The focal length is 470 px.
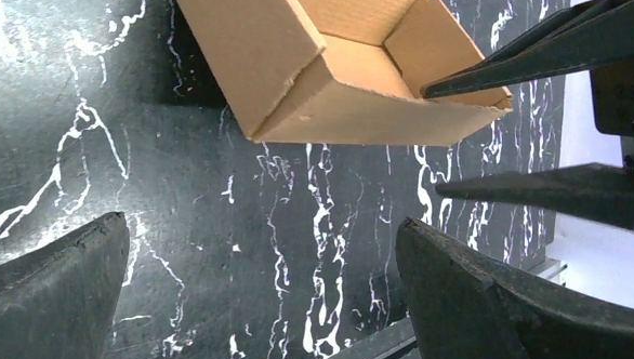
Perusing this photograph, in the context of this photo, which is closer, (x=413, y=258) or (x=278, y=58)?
(x=413, y=258)

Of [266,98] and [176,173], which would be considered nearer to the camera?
[266,98]

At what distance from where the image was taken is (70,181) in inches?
7.65

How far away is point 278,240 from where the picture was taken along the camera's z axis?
0.967 feet

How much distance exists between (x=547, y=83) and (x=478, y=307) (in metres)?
0.62

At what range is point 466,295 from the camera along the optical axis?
102mm

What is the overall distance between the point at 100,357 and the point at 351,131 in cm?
14.1

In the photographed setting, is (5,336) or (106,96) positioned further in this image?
(106,96)

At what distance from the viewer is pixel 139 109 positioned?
215 millimetres

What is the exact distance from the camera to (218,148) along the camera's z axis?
252mm

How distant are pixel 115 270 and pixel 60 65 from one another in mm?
104

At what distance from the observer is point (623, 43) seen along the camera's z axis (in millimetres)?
167

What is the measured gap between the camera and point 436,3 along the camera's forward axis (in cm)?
32.2

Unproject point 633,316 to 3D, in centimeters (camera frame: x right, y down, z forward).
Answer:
(4.9, 2.1, 7.8)

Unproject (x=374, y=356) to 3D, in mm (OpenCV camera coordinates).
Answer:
(47, 147, 396)

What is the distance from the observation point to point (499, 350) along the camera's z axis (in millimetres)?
89

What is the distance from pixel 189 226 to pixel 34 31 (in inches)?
4.65
